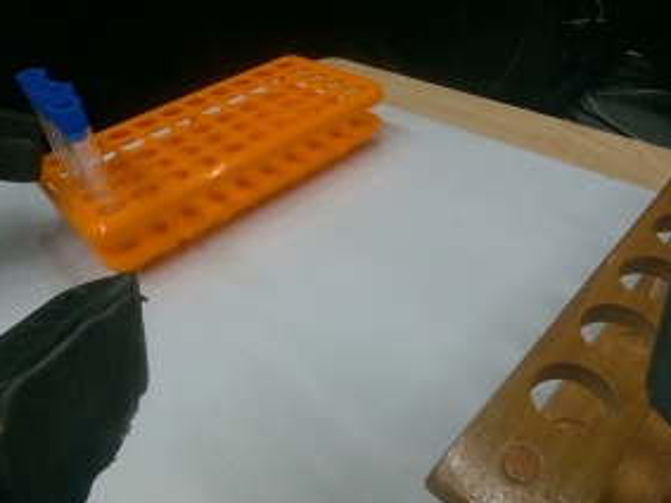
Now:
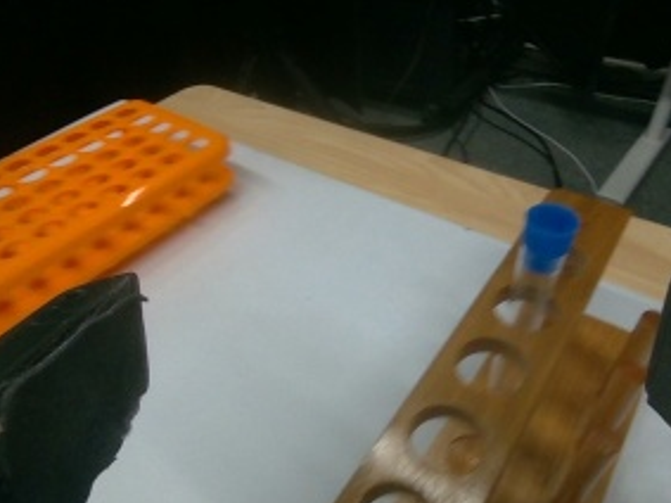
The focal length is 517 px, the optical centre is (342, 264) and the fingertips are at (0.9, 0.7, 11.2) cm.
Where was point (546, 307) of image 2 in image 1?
out of view
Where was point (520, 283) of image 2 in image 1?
out of view
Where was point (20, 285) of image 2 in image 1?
[201, 196]
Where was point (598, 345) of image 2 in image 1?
out of view
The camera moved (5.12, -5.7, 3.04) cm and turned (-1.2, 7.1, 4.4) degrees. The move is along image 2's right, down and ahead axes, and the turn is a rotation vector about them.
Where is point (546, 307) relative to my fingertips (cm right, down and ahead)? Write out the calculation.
In image 1: out of view, so can't triangulate
Estimated depth ≈ 18.4 cm
Right of the camera = (x − centre x) × depth ÷ focal length = (546 − 342) × 18.4 ÷ 517 = 7.3 cm
Down from the camera = (y − centre y) × depth ÷ focal length = (307 − 264) × 18.4 ÷ 517 = 1.5 cm
From the fingertips = (right, down, depth) − fingertips = (7.3, 1.5, 18.4) − (0.9, 0.7, 11.2) = (6.4, 0.8, 7.2) cm
Would the fingertips close on that exact spot? no
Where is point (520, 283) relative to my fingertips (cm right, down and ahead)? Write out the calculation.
In image 1: out of view, so can't triangulate
Estimated depth ≈ 18.3 cm
Right of the camera = (x − centre x) × depth ÷ focal length = (520 − 342) × 18.3 ÷ 517 = 6.3 cm
Down from the camera = (y − centre y) × depth ÷ focal length = (283 − 264) × 18.3 ÷ 517 = 0.7 cm
From the fingertips = (right, down, depth) − fingertips = (6.3, 0.7, 18.3) − (0.9, 0.7, 11.2) = (5.4, 0.0, 7.1) cm
Would the fingertips close on that exact spot? no
